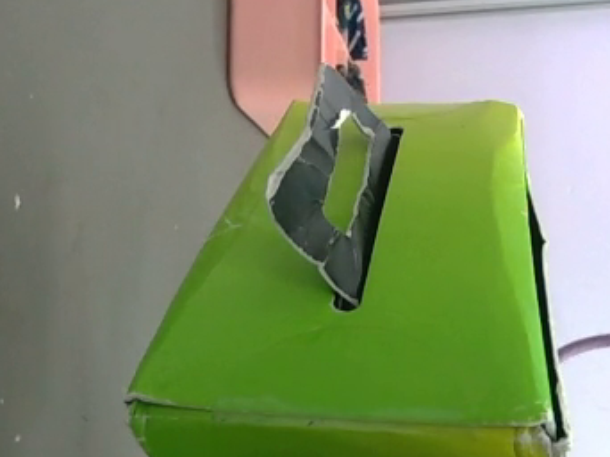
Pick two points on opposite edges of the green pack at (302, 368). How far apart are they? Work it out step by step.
Physical size ≈ 4.8 cm
Endpoints: (154, 340), (562, 418)
Size in the image = √((562 - 154)² + (418 - 340)²) = 415 px
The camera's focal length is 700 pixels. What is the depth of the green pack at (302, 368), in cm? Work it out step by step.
Distance = focal length × physical size / size in the image = 700 × 4.8 / 415 = 8.1 cm
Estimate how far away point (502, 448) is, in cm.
7.3
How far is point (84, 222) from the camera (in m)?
0.37
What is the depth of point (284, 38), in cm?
56.3
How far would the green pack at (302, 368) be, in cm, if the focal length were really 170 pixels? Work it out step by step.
Distance = focal length × physical size / size in the image = 170 × 4.8 / 415 = 2.0 cm
